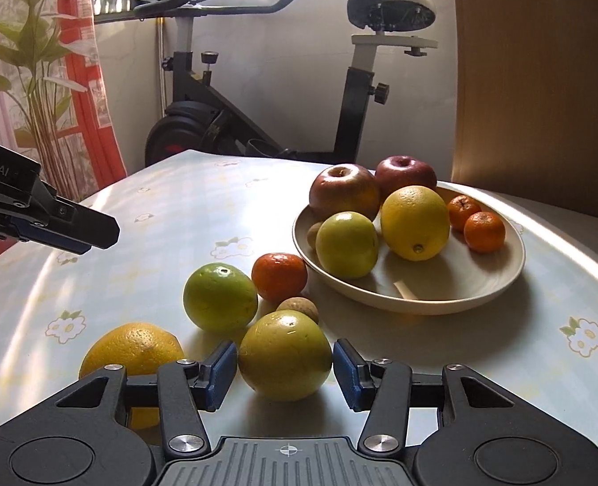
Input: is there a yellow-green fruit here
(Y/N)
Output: Y
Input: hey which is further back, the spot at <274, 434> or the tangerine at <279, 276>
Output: the tangerine at <279, 276>
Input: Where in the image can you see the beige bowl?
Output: <469, 287>
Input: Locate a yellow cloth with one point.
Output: not visible
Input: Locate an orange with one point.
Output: <131, 351>
